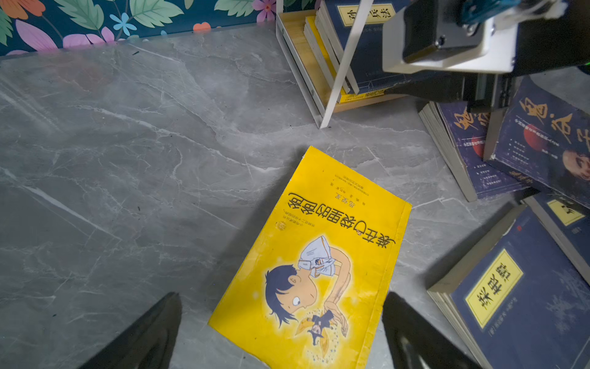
Operator: What distance is the navy book @ (521, 299) from the camera at, in centimeters?
Robot: ~22.1 centimetres.
Operator: How far is the yellow cartoon-cover book @ (298, 310) from the fingertips, broken down into sideways, up-down and forward-back, in centimeters?
Robot: Right by 1.6 centimetres, down by 9.9 centimetres, forward by 6.4 centimetres.
Operator: Along the tool's pointing axis, how far past the tip is the yellow label @ (494, 286), in centimeters?
Robot: ~8.8 centimetres.
